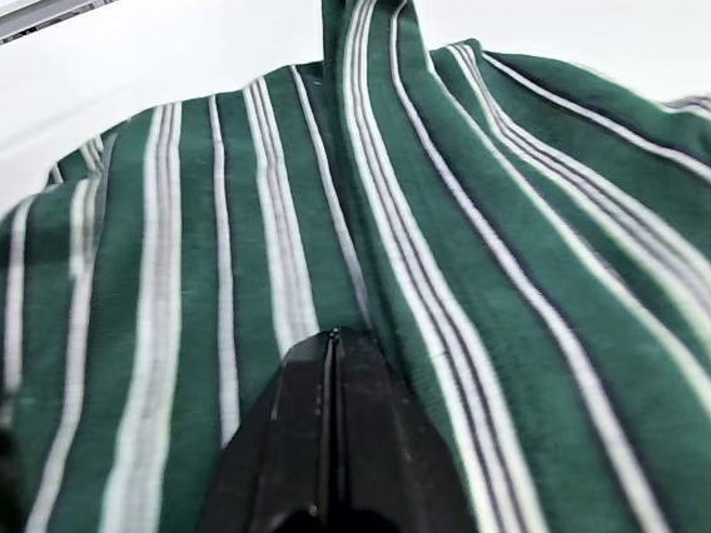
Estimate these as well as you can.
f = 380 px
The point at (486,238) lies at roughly 4.3in from the camera.
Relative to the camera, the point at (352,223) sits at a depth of 4.7in.
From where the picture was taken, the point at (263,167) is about 5.7in away.
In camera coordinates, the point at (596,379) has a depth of 3.3in.
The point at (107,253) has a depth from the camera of 4.6in.
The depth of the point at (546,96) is 6.1in.
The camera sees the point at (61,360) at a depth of 3.9in.
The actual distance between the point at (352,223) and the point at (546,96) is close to 3.8in.
